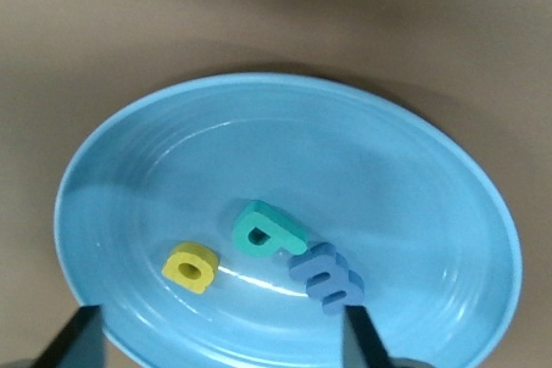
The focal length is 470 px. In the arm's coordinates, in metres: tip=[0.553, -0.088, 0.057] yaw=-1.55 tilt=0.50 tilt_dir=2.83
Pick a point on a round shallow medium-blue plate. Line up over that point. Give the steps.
Round shallow medium-blue plate: pixel (378, 185)
Spot straight below the gripper: (248, 226)
Error right in the image ≈ 0.052 m
Error up in the image ≈ 0.022 m
Image right, in the arm's axes = (cos(yaw), sin(yaw)) = (cos(-1.55), sin(-1.55)) = (0.021, -1.000)
Image up, in the arm's axes = (-sin(yaw), cos(yaw)) = (1.000, 0.021)
Move = error right × image right + error up × image up = 0.052 × (0.021, -1.000) + 0.022 × (1.000, 0.021) = (0.023, -0.052) m
Target = tip + move = (0.553, -0.088) + (0.023, -0.052) = (0.576, -0.140) m
Distance to move = √(0.023² + (-0.052)²) = 0.057 m
Already lined up (within 0.02 m)? 0.057 ≥ 0.02, so no
